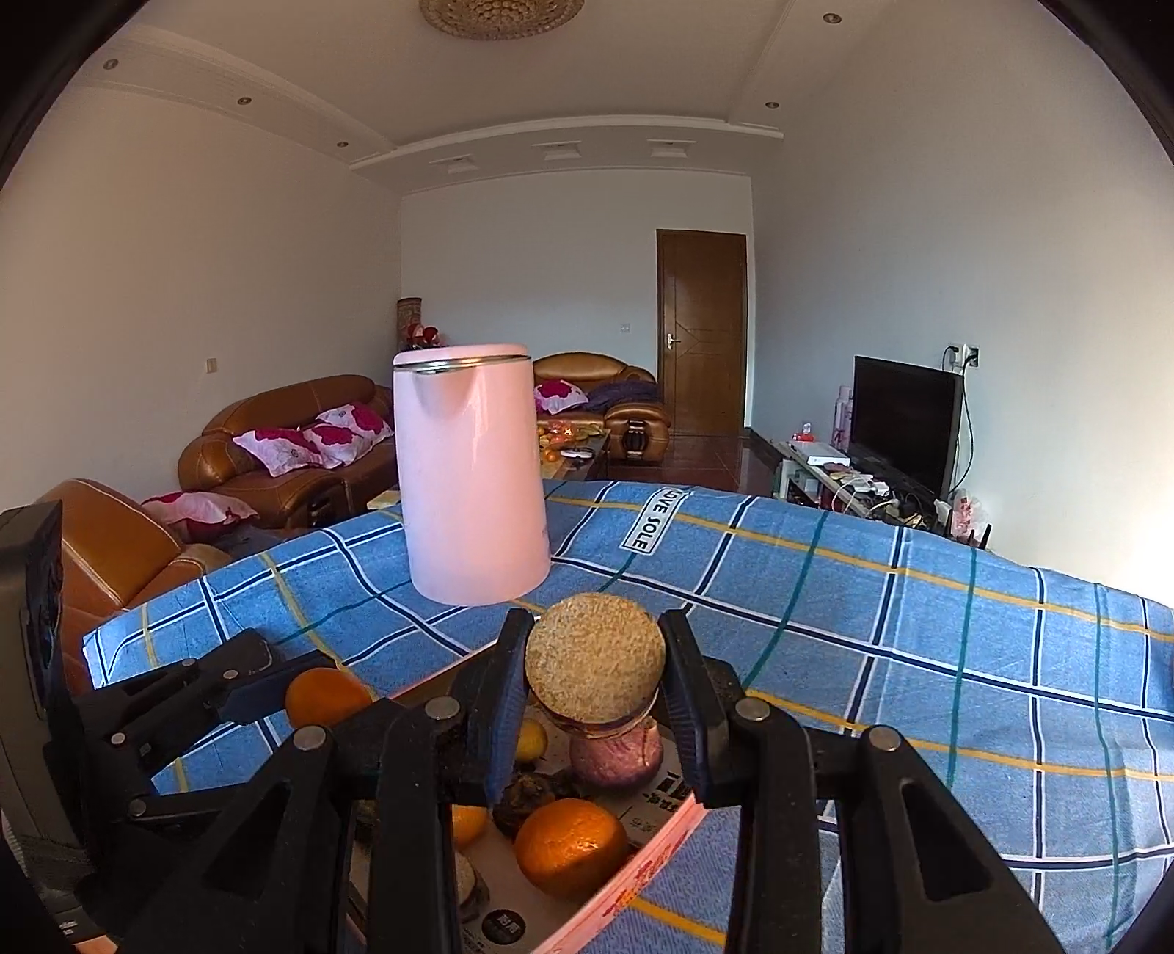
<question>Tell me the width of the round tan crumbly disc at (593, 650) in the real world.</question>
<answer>Side to side, the width of the round tan crumbly disc at (593, 650) is about 0.033 m.</answer>
